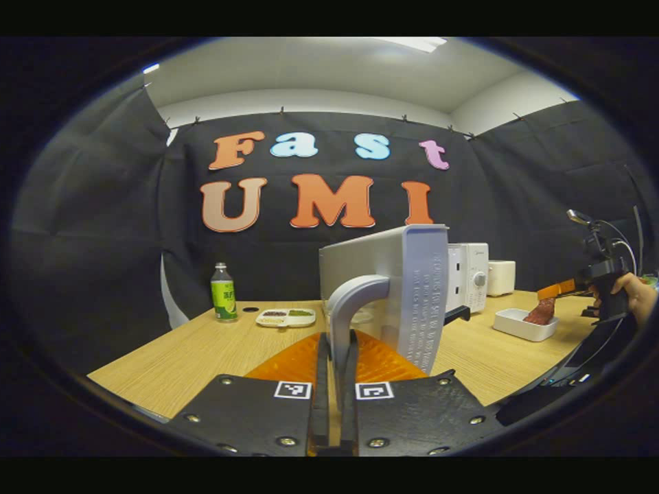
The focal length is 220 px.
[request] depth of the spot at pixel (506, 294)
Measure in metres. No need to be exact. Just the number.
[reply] 0.62
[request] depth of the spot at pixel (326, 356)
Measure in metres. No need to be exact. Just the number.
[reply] 0.11
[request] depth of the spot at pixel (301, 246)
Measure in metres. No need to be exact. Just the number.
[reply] 0.91
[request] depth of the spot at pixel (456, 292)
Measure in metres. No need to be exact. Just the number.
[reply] 0.50
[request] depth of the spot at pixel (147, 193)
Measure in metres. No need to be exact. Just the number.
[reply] 0.72
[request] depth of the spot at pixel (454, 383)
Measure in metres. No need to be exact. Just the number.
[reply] 0.06
